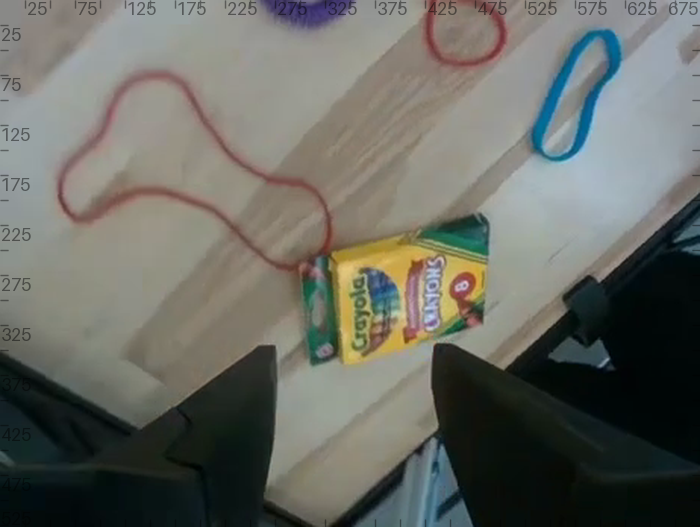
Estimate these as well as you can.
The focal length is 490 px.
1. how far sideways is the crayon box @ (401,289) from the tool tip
3.7 cm to the right
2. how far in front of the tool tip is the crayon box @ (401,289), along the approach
roughly 16.2 cm
